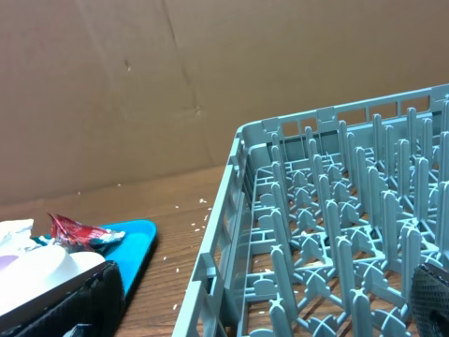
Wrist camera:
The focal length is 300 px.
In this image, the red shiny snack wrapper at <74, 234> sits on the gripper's left.
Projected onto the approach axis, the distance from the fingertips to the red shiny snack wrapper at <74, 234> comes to 27.9 centimetres.
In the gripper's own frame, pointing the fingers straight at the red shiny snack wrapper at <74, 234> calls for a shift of 27.7 centimetres left and 19.6 centimetres down.
